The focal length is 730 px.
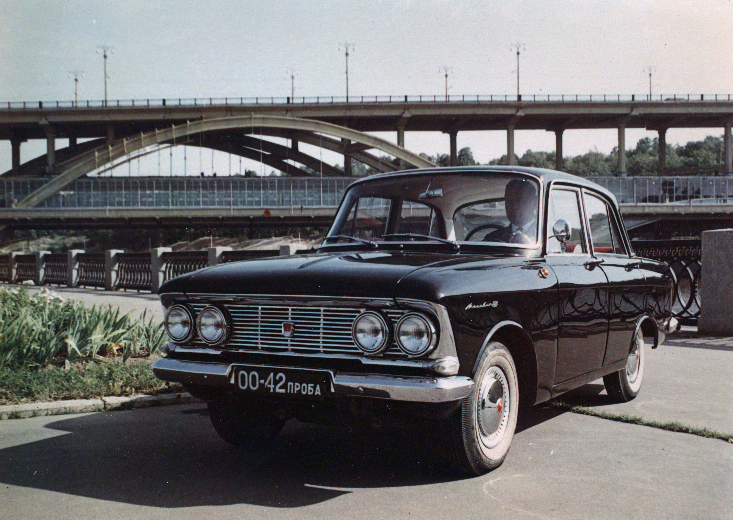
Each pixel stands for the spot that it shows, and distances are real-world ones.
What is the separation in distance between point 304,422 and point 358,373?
3.32ft

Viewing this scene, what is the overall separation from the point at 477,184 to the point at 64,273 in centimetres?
2400

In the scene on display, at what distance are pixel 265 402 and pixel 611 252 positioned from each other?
11.0ft

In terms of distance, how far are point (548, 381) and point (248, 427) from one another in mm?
1977

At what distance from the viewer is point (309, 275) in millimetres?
3987

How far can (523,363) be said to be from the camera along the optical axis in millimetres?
4458

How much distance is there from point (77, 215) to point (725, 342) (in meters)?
71.8

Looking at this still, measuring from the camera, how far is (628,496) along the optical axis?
379 centimetres

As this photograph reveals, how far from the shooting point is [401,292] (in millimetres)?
3676

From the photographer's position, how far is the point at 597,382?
755 cm

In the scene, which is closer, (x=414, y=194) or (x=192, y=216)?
(x=414, y=194)

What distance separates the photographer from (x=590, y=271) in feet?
17.3

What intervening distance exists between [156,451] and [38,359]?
115 inches

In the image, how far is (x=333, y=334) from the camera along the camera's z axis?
3878 mm

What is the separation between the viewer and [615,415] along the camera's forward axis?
570 cm

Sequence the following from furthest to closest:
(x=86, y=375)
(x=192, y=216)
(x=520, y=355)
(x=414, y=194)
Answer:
(x=192, y=216), (x=86, y=375), (x=414, y=194), (x=520, y=355)

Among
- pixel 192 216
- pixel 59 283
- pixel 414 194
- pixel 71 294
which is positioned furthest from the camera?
pixel 192 216

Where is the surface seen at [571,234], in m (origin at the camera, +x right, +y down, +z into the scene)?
(1.49, -0.19, 5.29)

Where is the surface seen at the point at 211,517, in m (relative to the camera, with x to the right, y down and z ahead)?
(-0.74, 1.22, 3.46)

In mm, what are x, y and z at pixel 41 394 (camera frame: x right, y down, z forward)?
(-2690, 1112, 6054)

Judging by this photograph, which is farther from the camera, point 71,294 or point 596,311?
point 71,294

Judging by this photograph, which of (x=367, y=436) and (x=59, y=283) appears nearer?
(x=367, y=436)

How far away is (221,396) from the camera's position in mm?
4172
